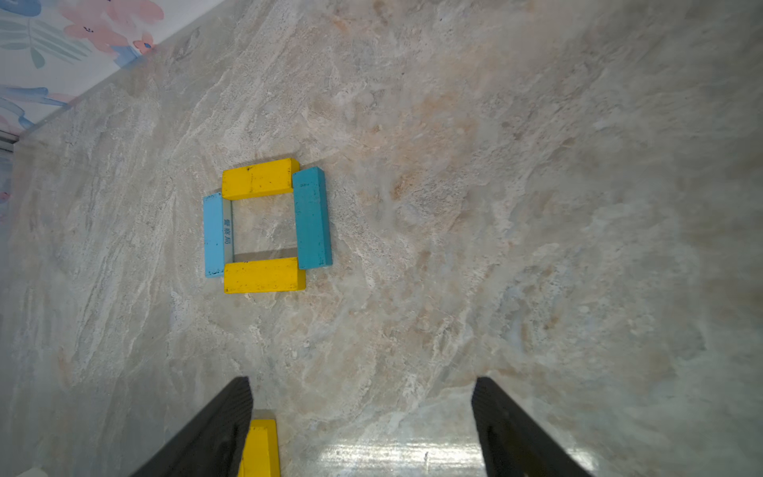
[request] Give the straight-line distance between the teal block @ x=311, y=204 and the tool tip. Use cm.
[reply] 18.8 cm.
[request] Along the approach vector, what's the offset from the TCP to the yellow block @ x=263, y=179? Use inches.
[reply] 8.3 in.
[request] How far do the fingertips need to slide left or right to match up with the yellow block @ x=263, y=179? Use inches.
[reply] 4.3 in left.
